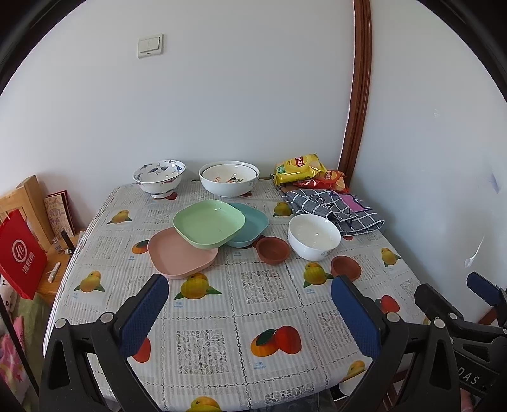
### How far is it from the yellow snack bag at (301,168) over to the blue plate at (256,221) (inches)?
Around 10.8 inches.

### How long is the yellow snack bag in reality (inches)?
Maybe 6.6 inches.

